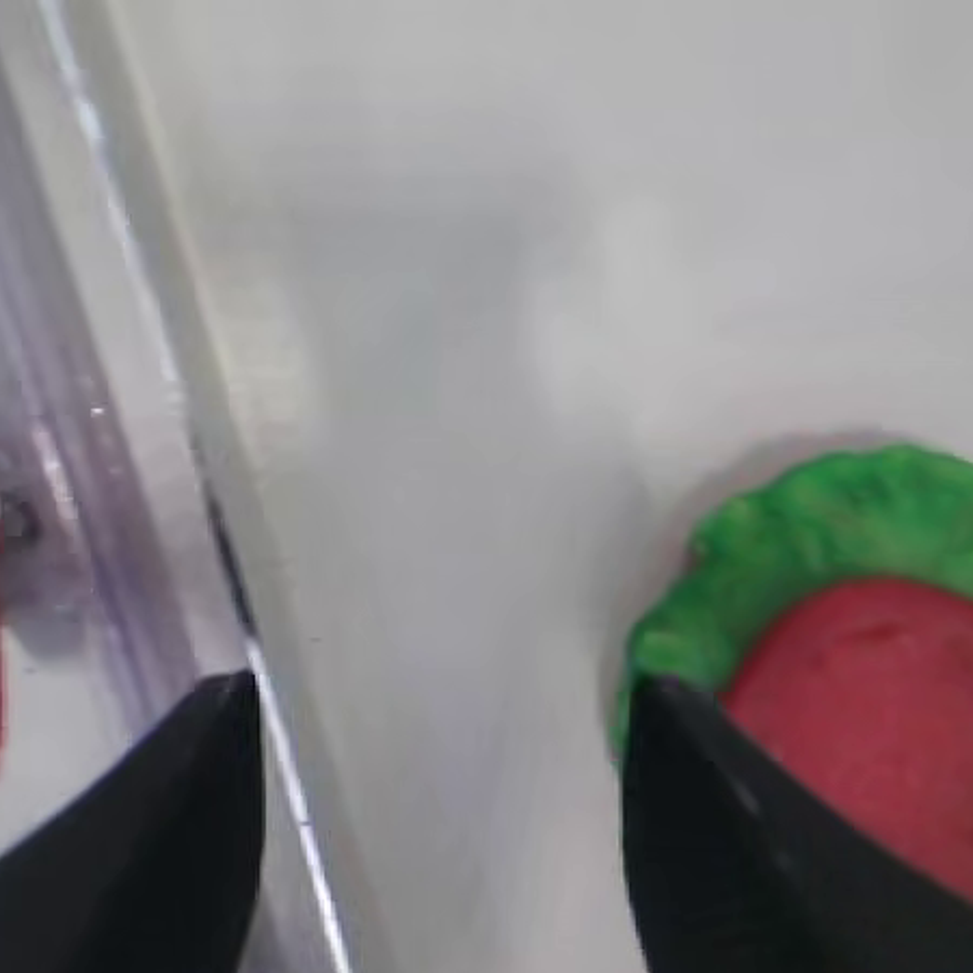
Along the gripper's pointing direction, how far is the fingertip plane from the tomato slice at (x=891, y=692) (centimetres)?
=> about 8.1 cm
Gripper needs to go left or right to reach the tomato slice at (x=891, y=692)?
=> right
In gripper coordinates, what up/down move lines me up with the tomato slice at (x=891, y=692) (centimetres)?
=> down 5.0 cm
